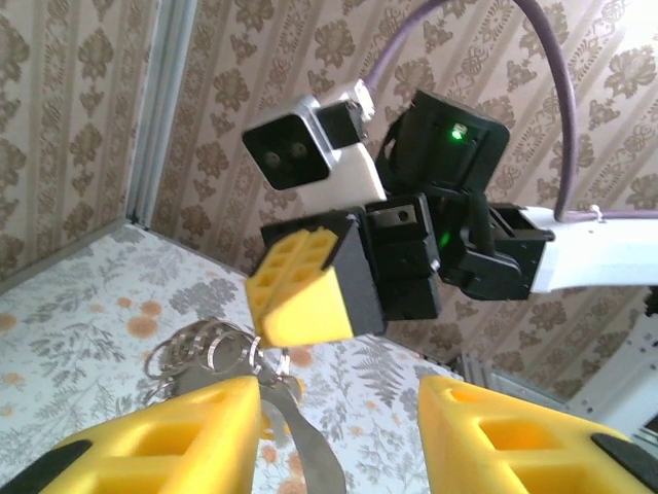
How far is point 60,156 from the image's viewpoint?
57.0cm

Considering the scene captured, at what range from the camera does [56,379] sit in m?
0.46

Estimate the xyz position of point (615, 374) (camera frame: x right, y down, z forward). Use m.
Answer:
(0.309, 0.138, 0.433)

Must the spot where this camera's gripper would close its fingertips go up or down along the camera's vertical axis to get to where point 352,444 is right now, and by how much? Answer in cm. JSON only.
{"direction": "down", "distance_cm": 23.2}

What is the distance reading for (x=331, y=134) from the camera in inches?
8.34

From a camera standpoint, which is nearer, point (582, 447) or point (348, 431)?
point (582, 447)

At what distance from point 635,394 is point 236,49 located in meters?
0.73

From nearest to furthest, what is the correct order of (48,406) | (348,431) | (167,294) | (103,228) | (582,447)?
(582,447) < (48,406) < (348,431) < (167,294) < (103,228)

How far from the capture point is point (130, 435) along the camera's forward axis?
6.6 cm

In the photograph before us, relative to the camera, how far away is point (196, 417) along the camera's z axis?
0.234ft

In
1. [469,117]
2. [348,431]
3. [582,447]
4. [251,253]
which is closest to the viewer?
[582,447]

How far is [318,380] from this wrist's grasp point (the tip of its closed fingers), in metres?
0.55

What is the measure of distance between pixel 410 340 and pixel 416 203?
2.211 ft

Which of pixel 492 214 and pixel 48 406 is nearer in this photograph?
pixel 492 214

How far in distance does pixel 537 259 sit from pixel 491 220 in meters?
0.04

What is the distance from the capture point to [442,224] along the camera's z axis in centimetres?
30.2

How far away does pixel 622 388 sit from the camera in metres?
0.42

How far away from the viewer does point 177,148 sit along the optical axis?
760 millimetres

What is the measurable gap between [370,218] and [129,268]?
56.2 centimetres

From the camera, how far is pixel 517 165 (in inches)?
26.09

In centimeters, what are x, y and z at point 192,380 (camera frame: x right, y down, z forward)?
(-5.9, 5.6, 16.8)

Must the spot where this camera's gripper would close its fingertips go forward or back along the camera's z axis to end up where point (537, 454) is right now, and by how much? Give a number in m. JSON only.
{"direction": "back", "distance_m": 0.034}

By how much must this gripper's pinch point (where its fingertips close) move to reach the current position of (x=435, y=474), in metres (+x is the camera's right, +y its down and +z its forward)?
(0.019, 0.011, -0.014)

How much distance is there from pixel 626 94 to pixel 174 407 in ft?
2.45

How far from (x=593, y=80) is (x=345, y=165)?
0.57 meters

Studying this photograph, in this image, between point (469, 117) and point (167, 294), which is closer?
point (469, 117)

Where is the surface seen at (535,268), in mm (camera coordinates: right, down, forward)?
(154, 15, 302)
